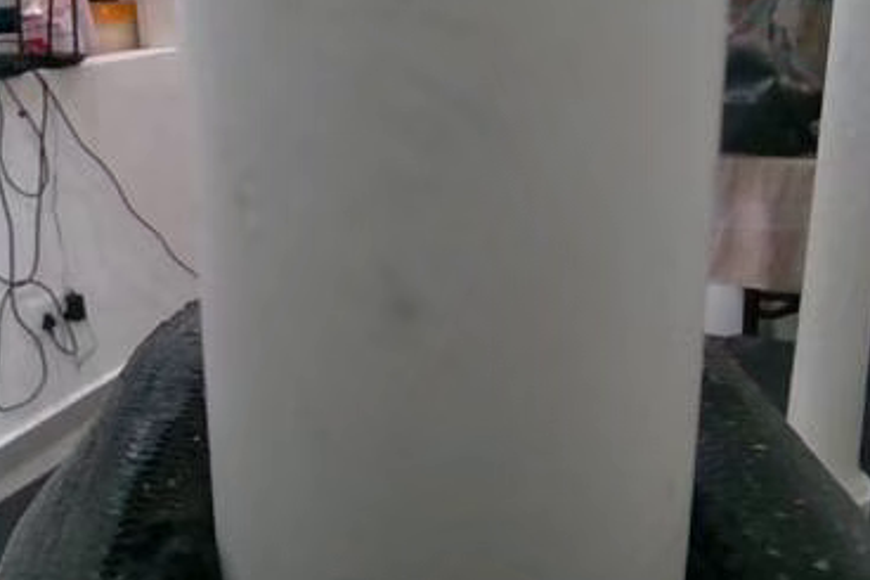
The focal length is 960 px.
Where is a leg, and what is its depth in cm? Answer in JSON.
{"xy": [455, 237], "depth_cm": 5.8}
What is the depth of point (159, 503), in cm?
6.3
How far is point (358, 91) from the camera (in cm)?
5.9
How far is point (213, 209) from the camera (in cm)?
6.1
